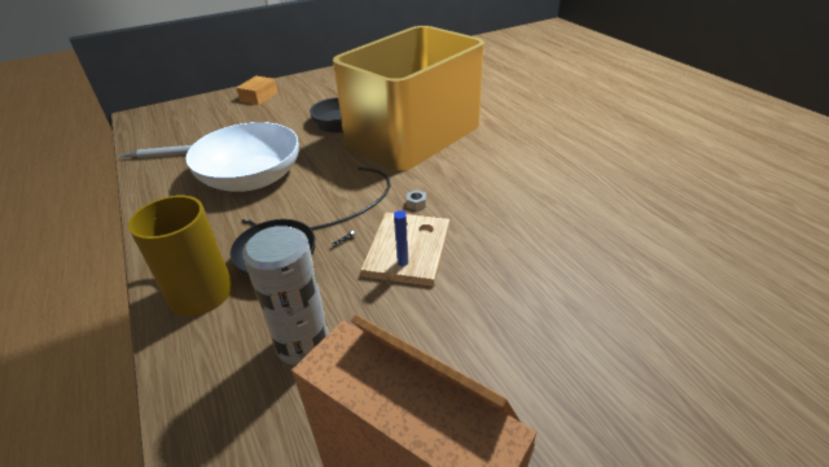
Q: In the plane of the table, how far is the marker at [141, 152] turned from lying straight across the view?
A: 7°.
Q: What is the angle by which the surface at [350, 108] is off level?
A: 90°.
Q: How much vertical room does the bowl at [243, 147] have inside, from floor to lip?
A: 42 millimeters.
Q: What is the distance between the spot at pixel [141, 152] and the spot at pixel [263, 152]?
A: 193 millimeters.
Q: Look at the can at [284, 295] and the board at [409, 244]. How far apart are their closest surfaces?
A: 80 millimeters.
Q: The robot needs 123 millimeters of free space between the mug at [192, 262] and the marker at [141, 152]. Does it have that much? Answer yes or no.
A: Yes.
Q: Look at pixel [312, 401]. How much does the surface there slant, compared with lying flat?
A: 90°.
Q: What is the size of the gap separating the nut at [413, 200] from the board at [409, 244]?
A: 24 millimeters.
